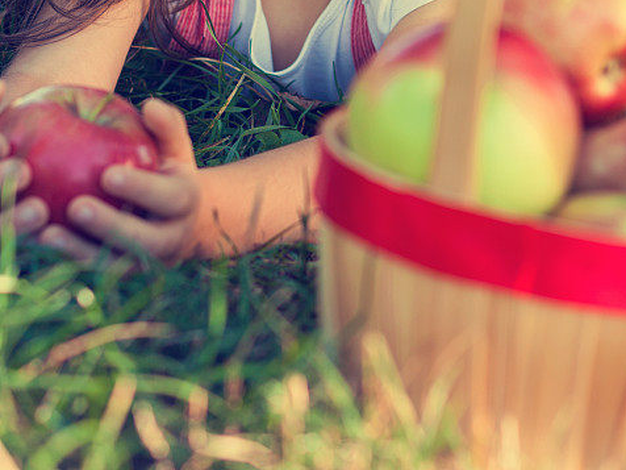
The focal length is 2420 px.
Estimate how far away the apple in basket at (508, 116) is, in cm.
68.6
